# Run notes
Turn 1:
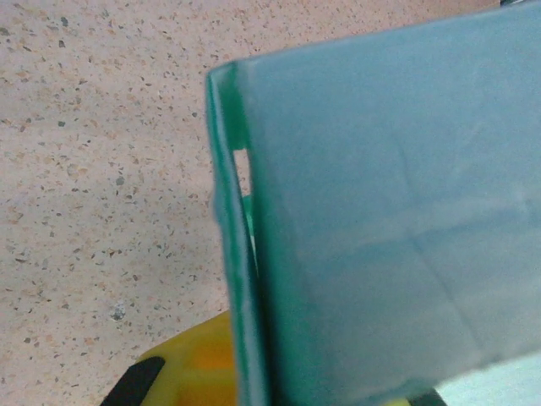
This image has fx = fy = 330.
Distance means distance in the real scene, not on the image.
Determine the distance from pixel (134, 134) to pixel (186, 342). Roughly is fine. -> They're about 15 cm apart.
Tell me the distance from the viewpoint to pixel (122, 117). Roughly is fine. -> I'd say 18 cm.
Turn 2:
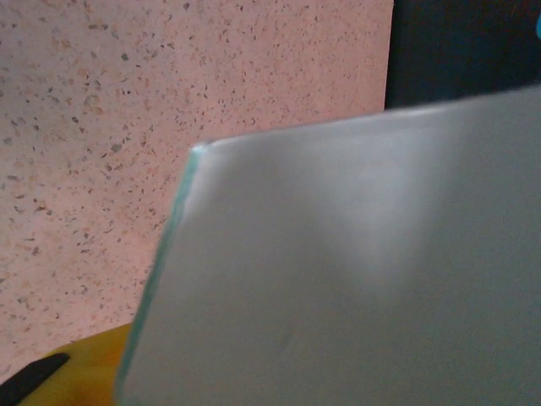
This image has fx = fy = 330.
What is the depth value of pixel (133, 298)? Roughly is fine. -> Roughly 19 cm.
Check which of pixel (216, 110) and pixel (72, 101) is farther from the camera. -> Pixel (216, 110) lies farther out.
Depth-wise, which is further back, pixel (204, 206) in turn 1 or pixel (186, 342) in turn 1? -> That would be pixel (204, 206) in turn 1.
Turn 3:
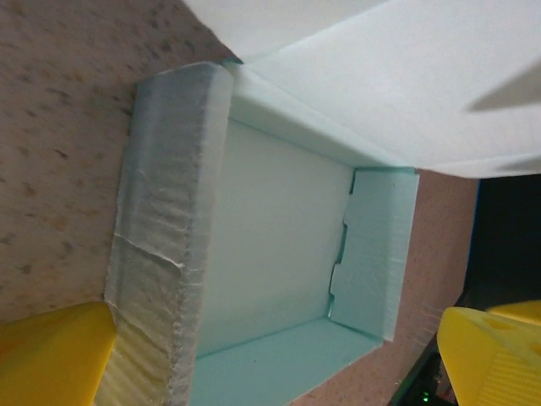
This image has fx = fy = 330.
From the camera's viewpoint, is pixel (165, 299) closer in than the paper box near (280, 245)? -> yes
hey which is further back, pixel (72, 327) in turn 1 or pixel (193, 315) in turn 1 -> Pixel (193, 315) in turn 1, by depth.
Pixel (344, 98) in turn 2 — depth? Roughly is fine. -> It's 35 cm away.
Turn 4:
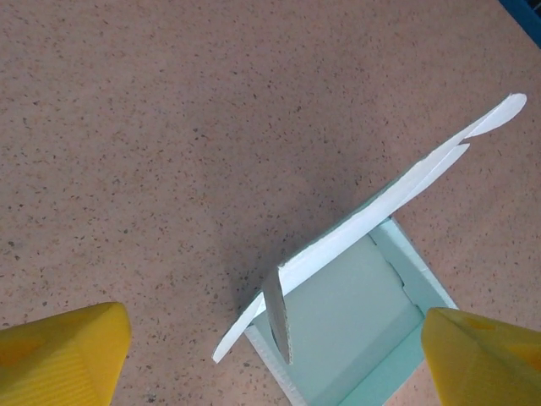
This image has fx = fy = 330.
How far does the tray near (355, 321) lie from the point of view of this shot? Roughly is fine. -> 29 cm.
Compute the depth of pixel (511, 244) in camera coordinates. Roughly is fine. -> The depth is 36 cm.
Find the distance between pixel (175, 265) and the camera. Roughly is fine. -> About 27 cm from the camera.
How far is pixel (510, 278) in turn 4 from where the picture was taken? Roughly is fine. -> Looks like 34 cm.
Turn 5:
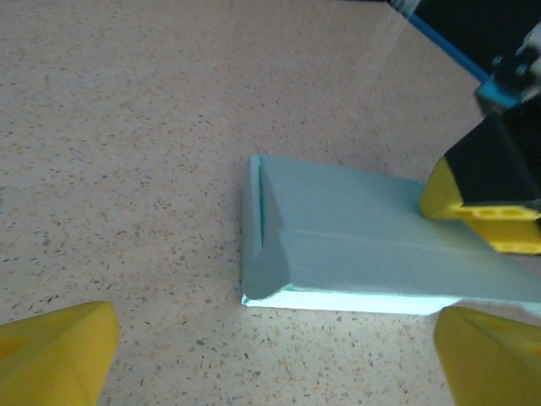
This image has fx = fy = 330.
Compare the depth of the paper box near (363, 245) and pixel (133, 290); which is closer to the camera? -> The nearer one is the paper box near (363, 245).
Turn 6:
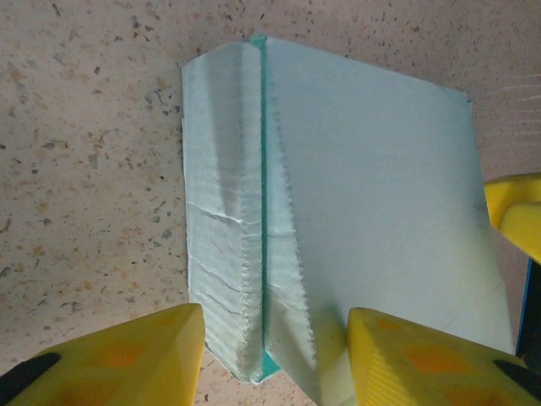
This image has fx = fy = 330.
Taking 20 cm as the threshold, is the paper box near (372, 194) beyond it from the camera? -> no
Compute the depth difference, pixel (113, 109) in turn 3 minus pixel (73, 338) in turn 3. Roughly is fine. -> Around 2 cm deeper.
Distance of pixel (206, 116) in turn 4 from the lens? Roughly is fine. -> 31 cm, roughly.
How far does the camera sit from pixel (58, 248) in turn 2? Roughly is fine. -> It's about 14 cm away.
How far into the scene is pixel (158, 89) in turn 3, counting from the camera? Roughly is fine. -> Its depth is about 9 cm.
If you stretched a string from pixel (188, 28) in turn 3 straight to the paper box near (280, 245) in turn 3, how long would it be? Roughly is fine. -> About 10 cm, straight-line.
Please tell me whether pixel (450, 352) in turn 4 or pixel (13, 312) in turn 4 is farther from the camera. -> Pixel (13, 312) in turn 4 lies farther out.
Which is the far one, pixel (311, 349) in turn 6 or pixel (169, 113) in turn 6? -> Pixel (169, 113) in turn 6 is further.
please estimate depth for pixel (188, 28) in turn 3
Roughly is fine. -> That's 11 cm.
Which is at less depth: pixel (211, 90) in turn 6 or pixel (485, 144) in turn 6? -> Pixel (211, 90) in turn 6 is closer.
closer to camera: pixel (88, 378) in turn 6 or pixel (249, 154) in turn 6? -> pixel (88, 378) in turn 6
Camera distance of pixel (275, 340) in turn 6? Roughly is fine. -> Depth: 9 cm.
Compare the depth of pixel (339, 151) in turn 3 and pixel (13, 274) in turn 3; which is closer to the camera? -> Pretty sure it's pixel (13, 274) in turn 3.
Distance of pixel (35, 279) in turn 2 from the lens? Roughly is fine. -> About 14 cm from the camera.
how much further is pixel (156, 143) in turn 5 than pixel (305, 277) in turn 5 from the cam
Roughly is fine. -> Approximately 14 cm.
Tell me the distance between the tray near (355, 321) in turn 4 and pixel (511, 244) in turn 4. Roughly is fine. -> 21 cm or so.
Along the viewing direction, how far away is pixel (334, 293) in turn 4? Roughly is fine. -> Approximately 29 cm.
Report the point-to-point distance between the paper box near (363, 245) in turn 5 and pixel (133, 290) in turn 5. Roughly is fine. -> That's roughly 14 cm.
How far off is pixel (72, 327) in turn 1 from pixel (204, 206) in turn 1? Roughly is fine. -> I get 10 cm.
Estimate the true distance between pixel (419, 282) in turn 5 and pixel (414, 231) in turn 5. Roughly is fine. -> Approximately 5 cm.
